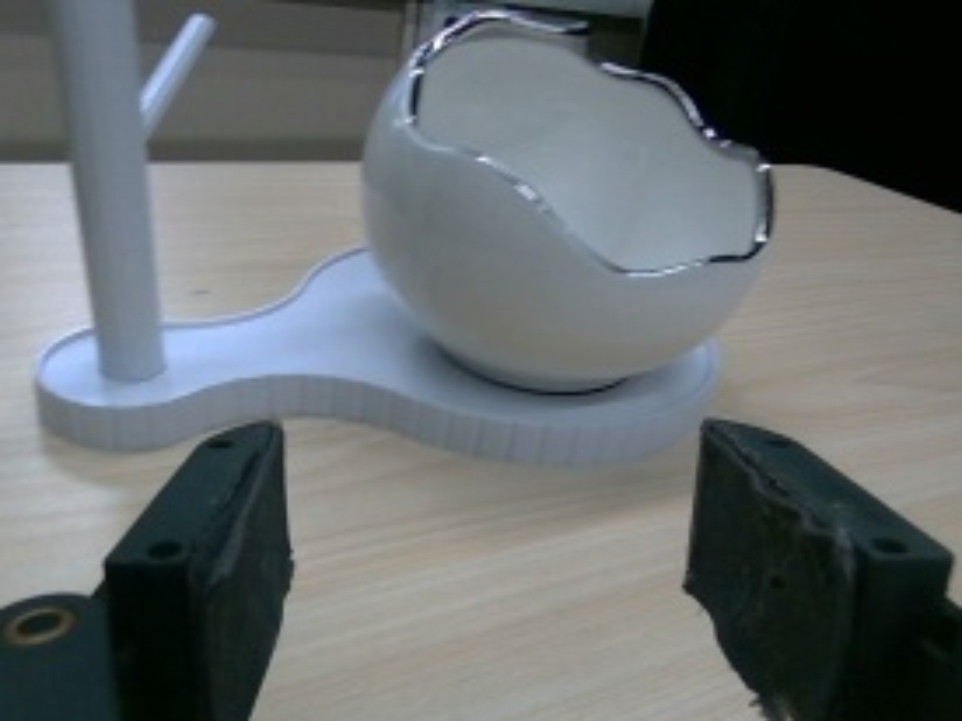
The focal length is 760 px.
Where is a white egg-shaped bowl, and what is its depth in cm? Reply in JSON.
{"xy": [522, 253], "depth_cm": 20.5}
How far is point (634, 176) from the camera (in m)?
0.297
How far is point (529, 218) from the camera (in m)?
0.200
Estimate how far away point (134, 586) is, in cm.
6.8
